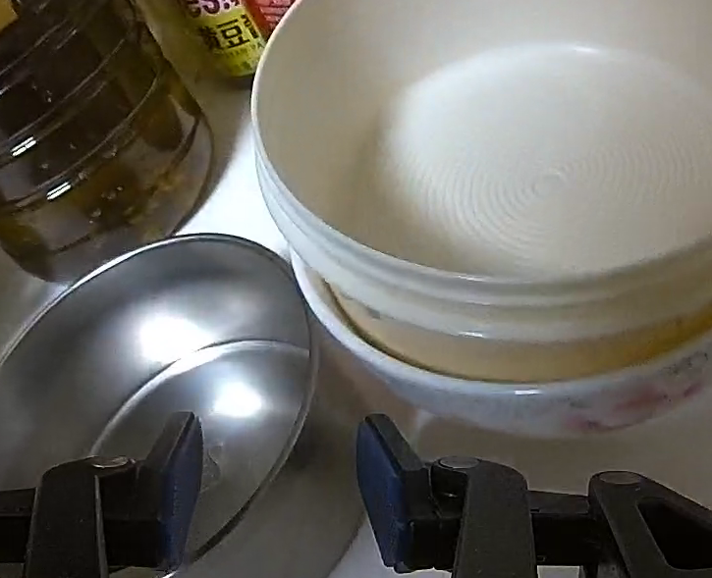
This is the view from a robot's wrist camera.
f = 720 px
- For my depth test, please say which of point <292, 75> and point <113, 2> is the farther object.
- point <113, 2>
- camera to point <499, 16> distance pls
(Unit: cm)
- about 19 centimeters
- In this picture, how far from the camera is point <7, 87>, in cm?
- about 24 centimeters
